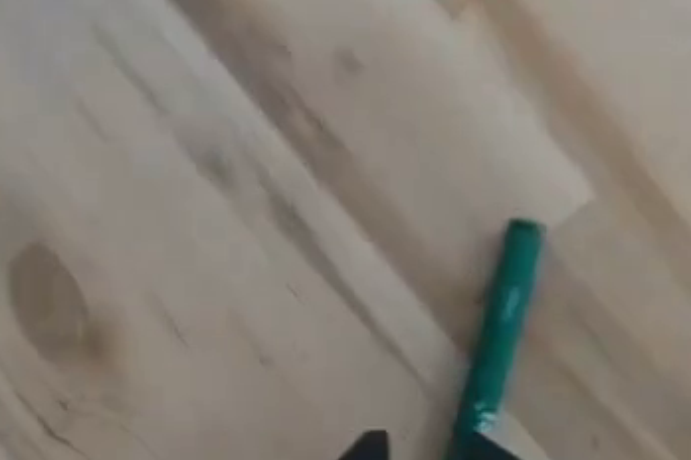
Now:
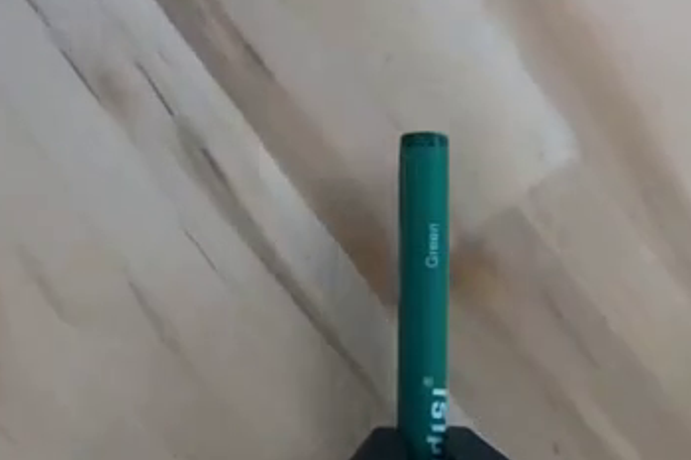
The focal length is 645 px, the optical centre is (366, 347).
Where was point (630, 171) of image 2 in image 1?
[640, 206]
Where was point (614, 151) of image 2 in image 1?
[625, 191]
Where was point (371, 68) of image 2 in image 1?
[421, 138]
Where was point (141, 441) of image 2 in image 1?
[246, 444]
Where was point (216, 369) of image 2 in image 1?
[305, 384]
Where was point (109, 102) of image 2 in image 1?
[218, 177]
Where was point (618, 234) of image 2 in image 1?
[633, 259]
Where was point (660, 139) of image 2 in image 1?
[663, 179]
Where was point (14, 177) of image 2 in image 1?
[147, 238]
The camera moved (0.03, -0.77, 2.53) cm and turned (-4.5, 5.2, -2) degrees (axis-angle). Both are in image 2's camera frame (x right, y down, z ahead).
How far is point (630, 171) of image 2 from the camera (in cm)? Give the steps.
In image 1: (640, 206)
Lens distortion: small
With the camera's turn undone = (640, 206) rotated by (4.5, -5.2, 2) degrees = (583, 166)
Disparity in x = 583 − 630 = -47 px
Pixels from centre = 583 − 366 = 217 px
Depth = (focal length × move right − pixels from centre × move ahead) ÷ disparity = (645 × 0.03 − 217 × 2.53) ÷ (-47) = (19.35 − 549.01) ÷ (-47) = -529.66 ÷ (-47) = 11.3 cm
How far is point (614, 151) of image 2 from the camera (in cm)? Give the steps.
In image 1: (625, 191)
Lens distortion: small
With the camera's turn undone = (625, 191) rotated by (4.5, -5.2, 2) degrees = (570, 150)
Disparity in x = 570 − 614 = -44 px
Pixels from centre = 570 − 366 = 204 px
Depth = (focal length × move right − pixels from centre × move ahead) ÷ disparity = (645 × 0.03 − 204 × 2.53) ÷ (-44) = (19.35 − 516.12) ÷ (-44) = -496.77 ÷ (-44) = 11.3 cm
